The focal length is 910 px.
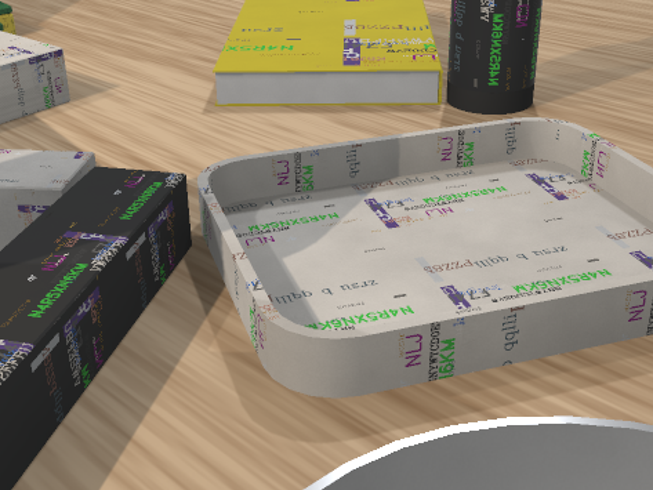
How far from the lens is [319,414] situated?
32.8 cm

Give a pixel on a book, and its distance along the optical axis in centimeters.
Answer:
(330,51), 64.3 centimeters

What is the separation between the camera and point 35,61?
59.9 cm

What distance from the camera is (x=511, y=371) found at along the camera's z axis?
1.147ft

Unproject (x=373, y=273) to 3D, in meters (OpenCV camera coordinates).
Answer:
(0.021, 0.013, 0.409)

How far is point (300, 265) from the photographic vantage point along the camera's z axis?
417 mm

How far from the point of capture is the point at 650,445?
24.6 centimetres

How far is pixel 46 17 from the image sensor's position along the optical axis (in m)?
0.849

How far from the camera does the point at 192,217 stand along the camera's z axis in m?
0.468

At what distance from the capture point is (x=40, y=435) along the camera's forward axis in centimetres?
30.9
